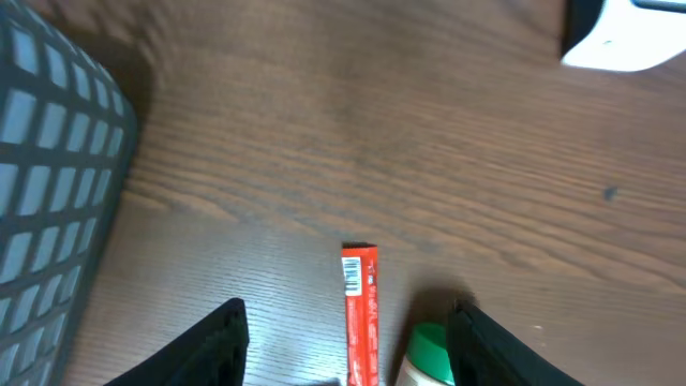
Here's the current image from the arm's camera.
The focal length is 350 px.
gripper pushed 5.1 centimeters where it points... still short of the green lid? yes
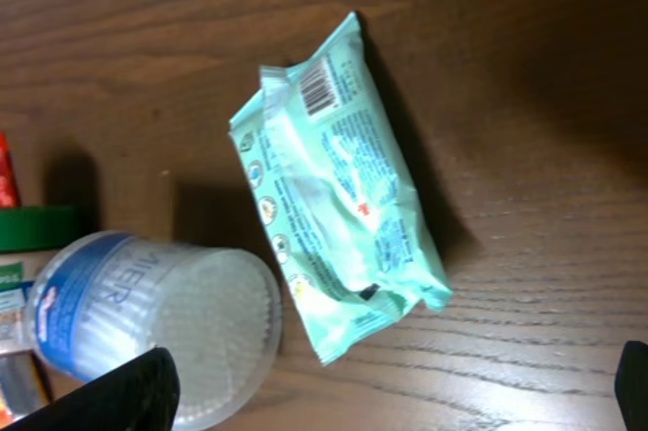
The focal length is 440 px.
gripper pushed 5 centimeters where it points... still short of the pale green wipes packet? yes
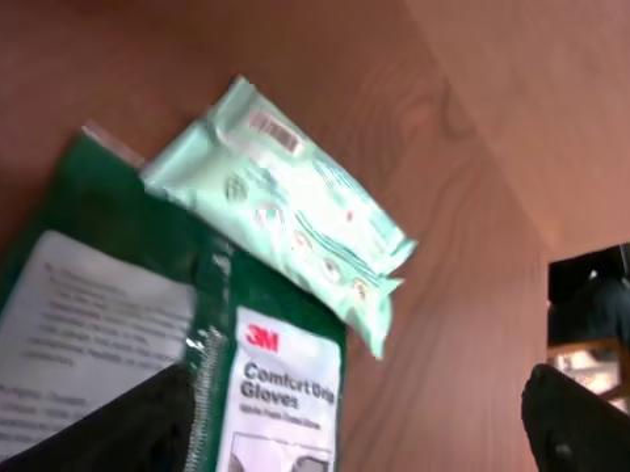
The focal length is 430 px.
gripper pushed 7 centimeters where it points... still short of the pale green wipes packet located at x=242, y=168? yes
